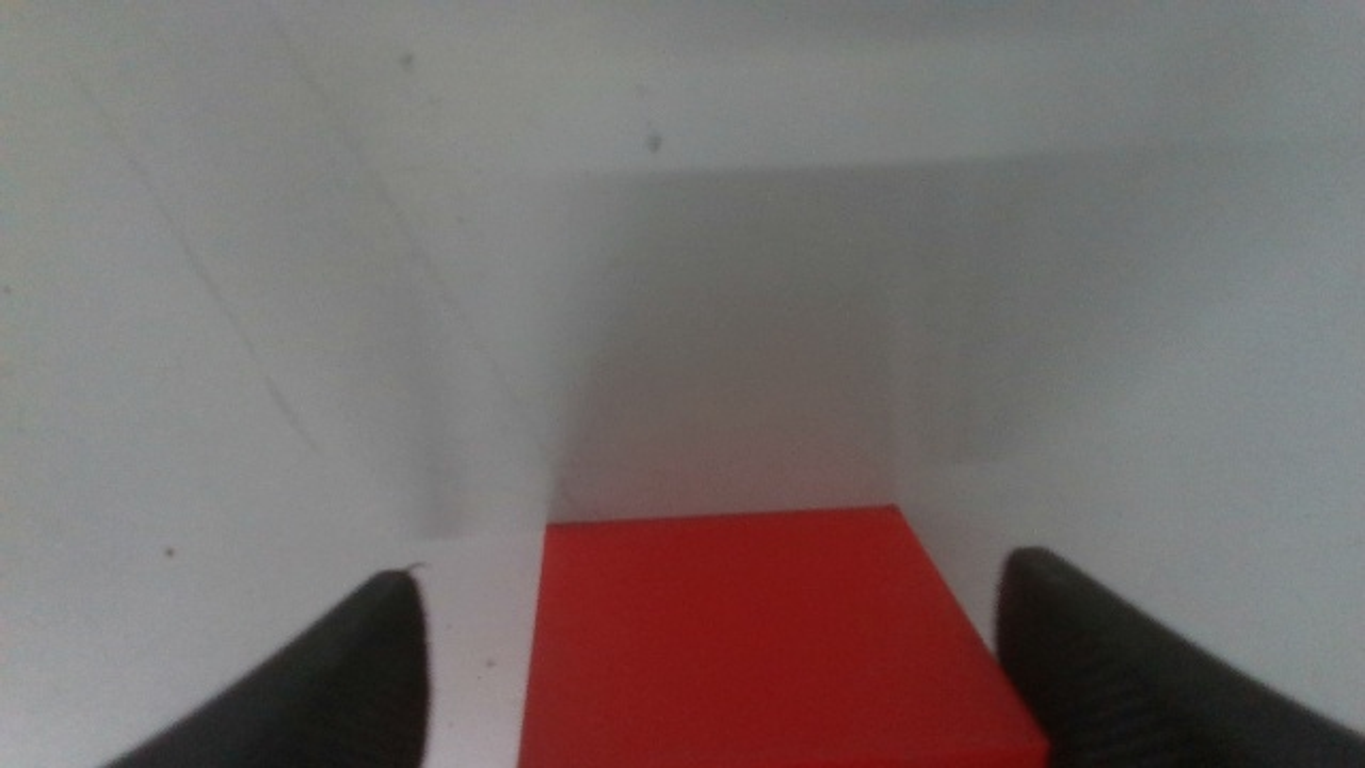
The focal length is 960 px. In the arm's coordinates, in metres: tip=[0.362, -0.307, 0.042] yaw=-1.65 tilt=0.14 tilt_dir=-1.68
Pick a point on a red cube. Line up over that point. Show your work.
Red cube: at (768, 643)
Where the gripper would land: (714, 636)
Error right in the image ≈ 0.006 m
Error up in the image ≈ 0.002 m
Image right, in the arm's axes = (cos(yaw), sin(yaw)) = (cos(-1.65), sin(-1.65)) = (-0.079, -0.997)
Image up, in the arm's axes = (-sin(yaw), cos(yaw)) = (0.997, -0.079)
Move = error right * image right + error up * image up = 0.006 * (-0.079, -0.997) + 0.002 * (0.997, -0.079) = (0.002, -0.006) m
New position = tip + move = (0.362, -0.307) + (0.002, -0.006) = (0.364, -0.313) m
Distance to move = sqrt(0.002^2 + (-0.006)^2) = 0.006 m
Lined up to begin with (within 0.02 m)? 0.006 < 0.02, so yes
